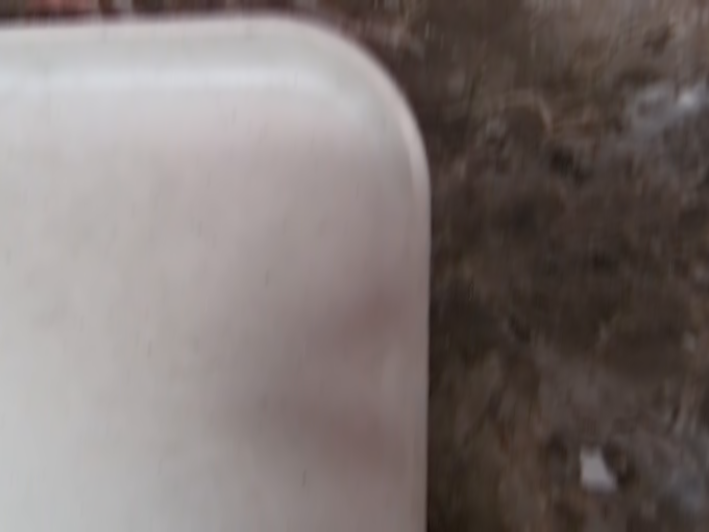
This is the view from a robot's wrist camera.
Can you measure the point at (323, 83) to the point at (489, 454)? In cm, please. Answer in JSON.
{"answer_cm": 7.9}
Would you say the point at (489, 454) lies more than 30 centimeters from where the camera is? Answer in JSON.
{"answer": false}
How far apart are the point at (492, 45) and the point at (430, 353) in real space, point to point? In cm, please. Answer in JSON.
{"answer_cm": 6.2}
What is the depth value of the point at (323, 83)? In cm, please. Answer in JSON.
{"answer_cm": 14.8}
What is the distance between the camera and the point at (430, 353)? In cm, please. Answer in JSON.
{"answer_cm": 14.6}
